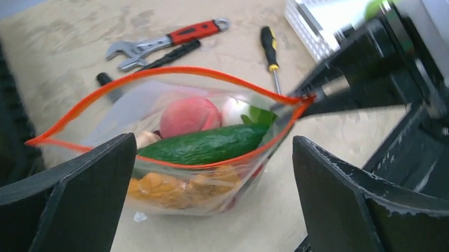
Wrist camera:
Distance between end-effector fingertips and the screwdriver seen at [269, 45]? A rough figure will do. 44 cm
